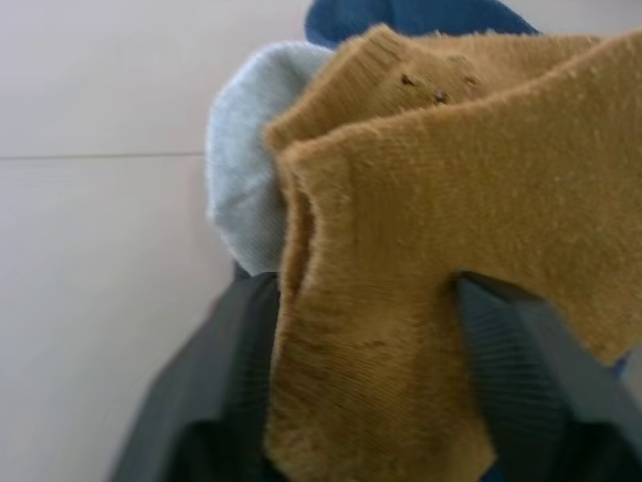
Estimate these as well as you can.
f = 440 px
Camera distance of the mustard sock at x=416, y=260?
3.9 inches
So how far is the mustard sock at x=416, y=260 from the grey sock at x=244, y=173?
2.0 inches
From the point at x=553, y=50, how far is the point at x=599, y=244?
2.4 inches
